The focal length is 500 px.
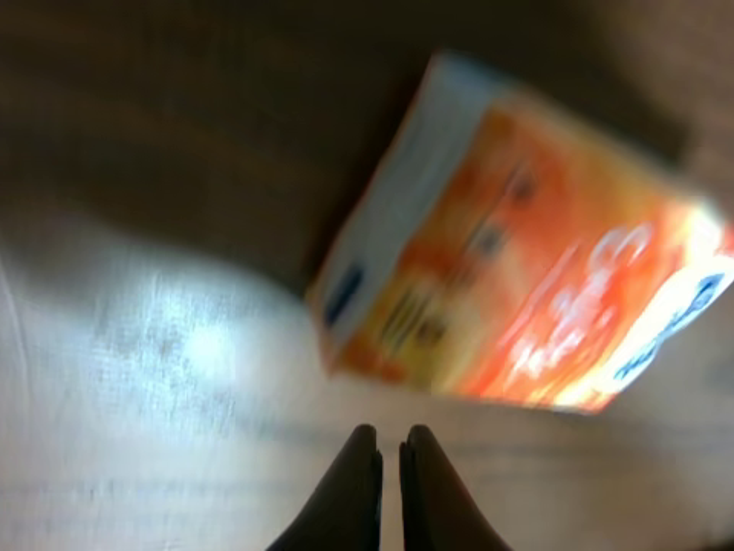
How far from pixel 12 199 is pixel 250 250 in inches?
1.46

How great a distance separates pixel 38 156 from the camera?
0.075 m

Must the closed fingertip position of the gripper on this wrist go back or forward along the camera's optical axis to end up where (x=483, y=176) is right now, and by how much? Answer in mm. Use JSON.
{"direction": "back", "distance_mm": 22}

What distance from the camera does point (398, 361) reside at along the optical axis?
0.085 meters

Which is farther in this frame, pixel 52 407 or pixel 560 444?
pixel 560 444

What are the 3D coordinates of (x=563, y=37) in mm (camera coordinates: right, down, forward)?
(36, -44, 90)

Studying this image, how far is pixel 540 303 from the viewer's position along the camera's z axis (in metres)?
0.084

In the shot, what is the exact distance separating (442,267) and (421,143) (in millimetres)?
20

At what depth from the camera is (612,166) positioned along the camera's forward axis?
0.081 meters

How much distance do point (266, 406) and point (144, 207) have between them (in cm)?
5.5

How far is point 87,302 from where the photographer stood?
90 millimetres

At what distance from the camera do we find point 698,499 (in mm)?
247

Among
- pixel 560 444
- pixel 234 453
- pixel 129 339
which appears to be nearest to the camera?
pixel 129 339

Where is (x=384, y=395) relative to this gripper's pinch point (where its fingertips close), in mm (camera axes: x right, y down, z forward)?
(2, -3, 33)

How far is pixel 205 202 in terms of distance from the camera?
0.284 ft

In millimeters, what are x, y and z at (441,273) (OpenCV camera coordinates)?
(12, 0, 79)

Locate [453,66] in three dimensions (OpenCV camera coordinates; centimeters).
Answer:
(1.5, -3.6, 8.5)

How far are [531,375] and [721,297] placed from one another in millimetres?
101

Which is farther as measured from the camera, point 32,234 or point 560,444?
point 560,444

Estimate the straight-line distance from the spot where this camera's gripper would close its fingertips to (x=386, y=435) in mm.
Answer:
43

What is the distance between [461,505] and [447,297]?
31mm

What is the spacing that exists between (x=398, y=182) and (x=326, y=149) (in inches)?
0.64

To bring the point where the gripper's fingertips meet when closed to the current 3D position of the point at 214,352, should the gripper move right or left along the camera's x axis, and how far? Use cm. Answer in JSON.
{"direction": "left", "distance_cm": 3.4}

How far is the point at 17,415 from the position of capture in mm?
98

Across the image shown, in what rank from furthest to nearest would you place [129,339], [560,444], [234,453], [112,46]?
[560,444], [234,453], [129,339], [112,46]

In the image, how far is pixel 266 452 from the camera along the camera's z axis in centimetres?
12.6

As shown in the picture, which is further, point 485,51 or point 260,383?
point 260,383
